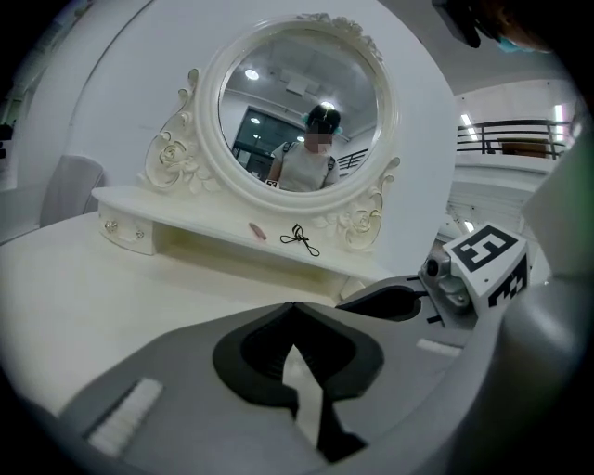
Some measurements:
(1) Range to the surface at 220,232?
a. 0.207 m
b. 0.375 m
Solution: a
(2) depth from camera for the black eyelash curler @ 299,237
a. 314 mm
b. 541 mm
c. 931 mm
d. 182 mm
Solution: a
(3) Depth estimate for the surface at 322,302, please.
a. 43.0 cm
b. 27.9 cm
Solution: b
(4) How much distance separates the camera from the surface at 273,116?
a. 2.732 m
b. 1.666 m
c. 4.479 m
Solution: a
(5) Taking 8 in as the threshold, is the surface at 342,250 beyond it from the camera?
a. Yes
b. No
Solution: a
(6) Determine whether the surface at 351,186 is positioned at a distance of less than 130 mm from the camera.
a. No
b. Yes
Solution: a
